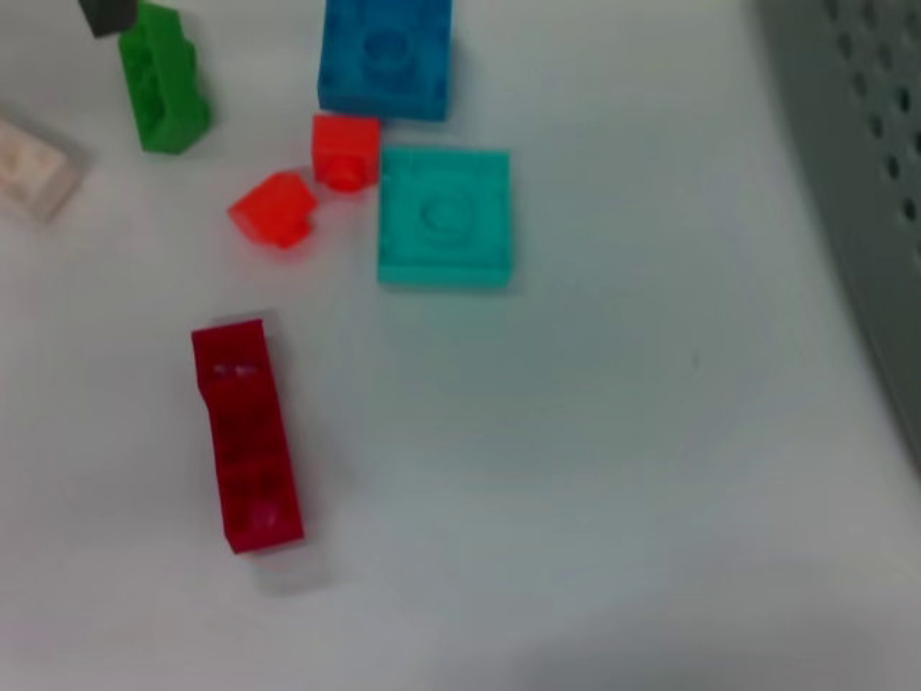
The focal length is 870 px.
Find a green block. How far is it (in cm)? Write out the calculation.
Position in the image: (159, 56)
Edges: (128, 86), (195, 70)
Span in pixels = √((195 − 128)² + (86 − 70)²) = 69 px
Actual span ≈ 1.7 cm
Depth = focal length × actual span / span in pixels = 870 × 1.7 / 69 = 21.4 cm
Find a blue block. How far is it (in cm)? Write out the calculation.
Position in the image: (384, 64)
Edges: (322, 57), (450, 60)
Span in pixels = √((450 − 322)² + (60 − 57)²) = 128 px
Actual span ≈ 3.2 cm
Depth = focal length × actual span / span in pixels = 870 × 3.2 / 128 = 21.8 cm
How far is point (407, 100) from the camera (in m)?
0.217
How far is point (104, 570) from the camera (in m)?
0.187
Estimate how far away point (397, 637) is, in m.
0.190
